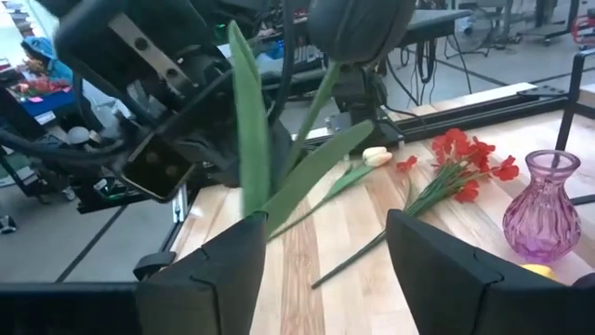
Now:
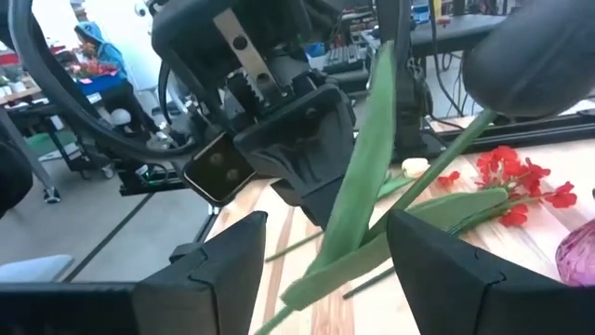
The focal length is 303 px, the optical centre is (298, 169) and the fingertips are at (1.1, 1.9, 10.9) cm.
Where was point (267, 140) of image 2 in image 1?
[187, 128]
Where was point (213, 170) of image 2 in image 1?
[151, 169]
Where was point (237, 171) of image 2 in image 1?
[176, 168]
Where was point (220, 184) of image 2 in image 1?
[161, 181]
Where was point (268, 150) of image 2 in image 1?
[190, 137]
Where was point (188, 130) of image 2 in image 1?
[117, 134]
